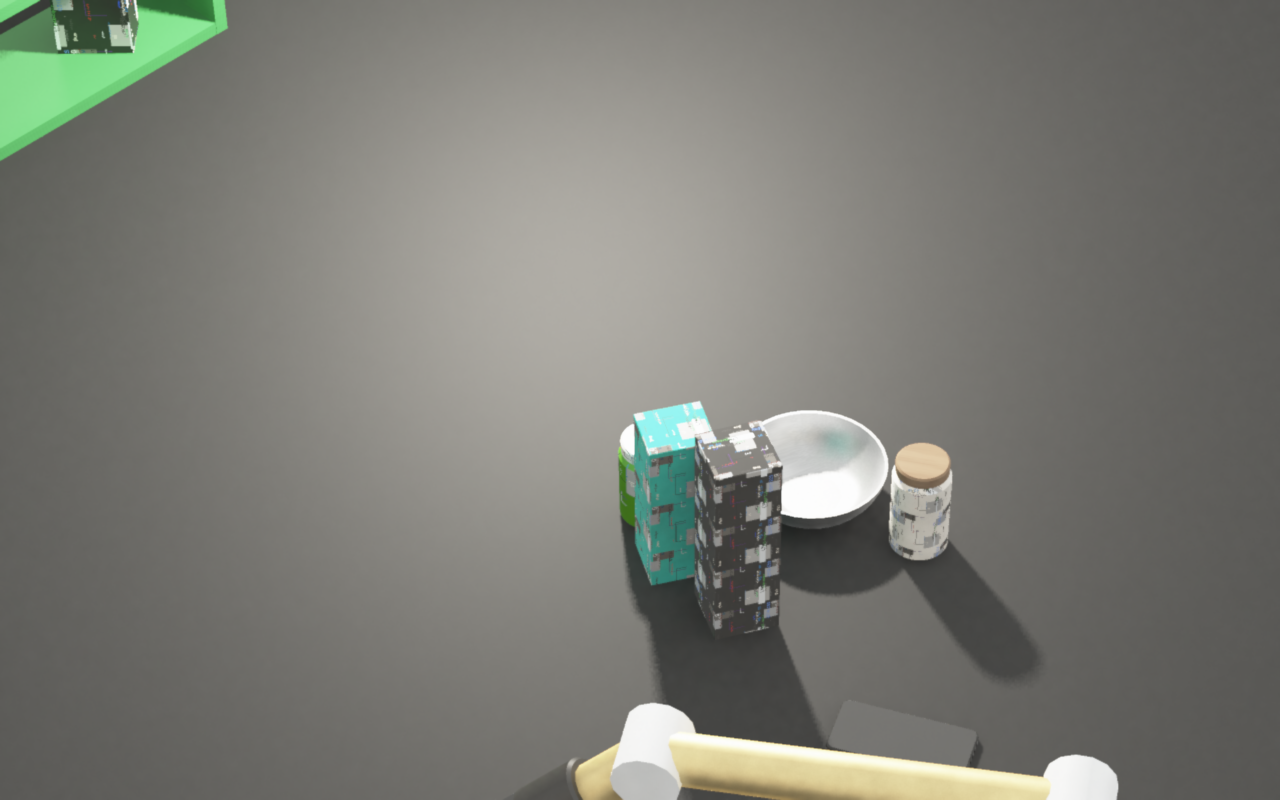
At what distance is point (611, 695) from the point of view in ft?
11.350

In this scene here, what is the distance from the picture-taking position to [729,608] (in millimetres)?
3486

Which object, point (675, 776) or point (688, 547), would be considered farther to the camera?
point (688, 547)

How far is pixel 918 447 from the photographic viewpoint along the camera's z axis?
354.3 cm

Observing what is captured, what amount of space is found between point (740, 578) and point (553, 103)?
0.918 meters

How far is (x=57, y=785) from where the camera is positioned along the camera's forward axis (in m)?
3.381

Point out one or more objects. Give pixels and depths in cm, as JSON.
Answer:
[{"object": "phone", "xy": [900, 736], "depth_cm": 340.4}, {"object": "box", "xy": [737, 528], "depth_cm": 340.9}]

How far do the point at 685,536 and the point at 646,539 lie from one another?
43 mm

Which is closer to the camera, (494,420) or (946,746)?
(946,746)

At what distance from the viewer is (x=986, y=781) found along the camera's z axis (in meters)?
2.842

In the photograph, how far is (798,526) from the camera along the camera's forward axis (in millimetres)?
3593

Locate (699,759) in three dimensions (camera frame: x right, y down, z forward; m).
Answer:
(0.051, 0.310, 2.924)

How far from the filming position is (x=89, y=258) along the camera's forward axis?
156.15 inches

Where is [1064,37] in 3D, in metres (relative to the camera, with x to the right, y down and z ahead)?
(0.532, -0.455, 4.253)

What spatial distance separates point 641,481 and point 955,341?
0.509m

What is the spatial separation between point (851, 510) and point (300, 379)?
0.663 metres

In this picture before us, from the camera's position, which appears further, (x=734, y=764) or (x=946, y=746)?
(x=946, y=746)

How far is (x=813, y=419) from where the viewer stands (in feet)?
12.106
